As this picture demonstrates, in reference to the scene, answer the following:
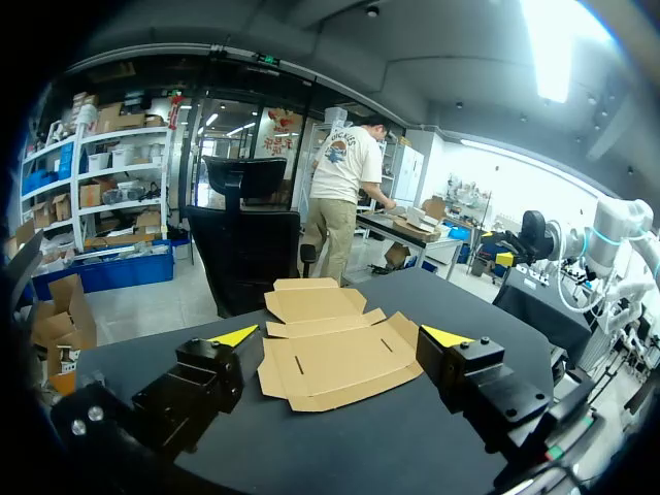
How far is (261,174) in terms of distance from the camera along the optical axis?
2.195 ft

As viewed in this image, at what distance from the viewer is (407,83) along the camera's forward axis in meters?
3.015

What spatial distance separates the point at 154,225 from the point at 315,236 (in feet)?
5.662

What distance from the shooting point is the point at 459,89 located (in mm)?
2572

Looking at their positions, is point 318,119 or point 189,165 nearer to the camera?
point 189,165

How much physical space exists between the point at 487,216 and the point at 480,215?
0.172 metres

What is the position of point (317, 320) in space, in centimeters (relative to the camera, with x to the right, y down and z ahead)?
(-5.2, 15.0, 48.3)

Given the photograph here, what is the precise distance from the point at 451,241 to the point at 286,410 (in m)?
1.861

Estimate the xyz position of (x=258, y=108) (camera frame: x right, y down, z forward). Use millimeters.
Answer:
(-1099, -1977, 2300)

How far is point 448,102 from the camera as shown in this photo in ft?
10.776

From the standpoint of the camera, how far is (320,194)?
151.4 cm

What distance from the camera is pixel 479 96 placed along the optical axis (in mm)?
2515

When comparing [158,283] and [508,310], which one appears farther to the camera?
[158,283]

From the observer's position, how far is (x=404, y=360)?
40.0 cm

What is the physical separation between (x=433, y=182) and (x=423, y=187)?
0.451 m

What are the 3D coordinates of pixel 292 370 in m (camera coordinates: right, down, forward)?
(-0.082, 0.202, 0.335)

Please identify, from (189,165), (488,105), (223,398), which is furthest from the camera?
(488,105)

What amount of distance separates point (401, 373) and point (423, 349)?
12.68 inches

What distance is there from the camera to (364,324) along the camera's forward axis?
0.499 metres

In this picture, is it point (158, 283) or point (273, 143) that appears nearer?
point (158, 283)

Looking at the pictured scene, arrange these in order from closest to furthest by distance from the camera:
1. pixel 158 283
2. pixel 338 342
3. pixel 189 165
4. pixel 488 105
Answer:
1. pixel 338 342
2. pixel 158 283
3. pixel 189 165
4. pixel 488 105

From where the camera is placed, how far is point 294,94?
8.066 ft

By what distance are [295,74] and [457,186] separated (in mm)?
3954
